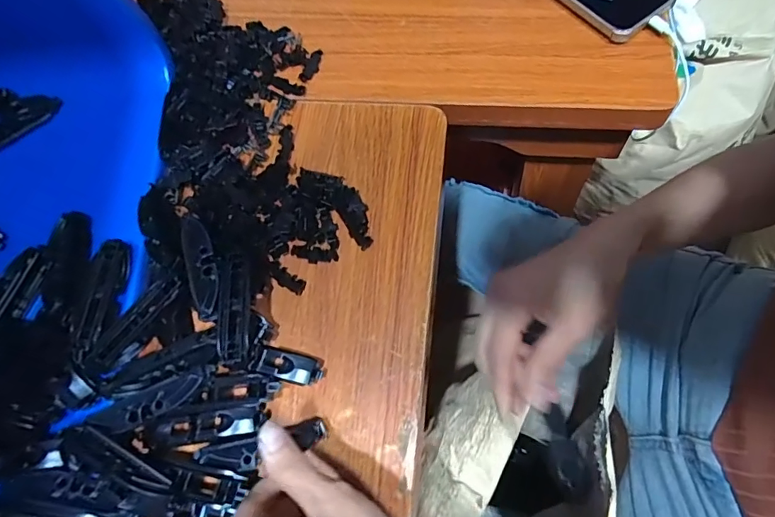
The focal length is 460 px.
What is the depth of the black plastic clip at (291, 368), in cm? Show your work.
Opposite edges: (255, 358), (322, 377)
Actual size ≈ 4.7 cm
Size in pixels = sqrt((322 - 255)^2 + (377 - 358)^2) = 70 px
Depth = focal length * actual size / size in pixels = 460 * 4.7 / 70 = 30.9 cm
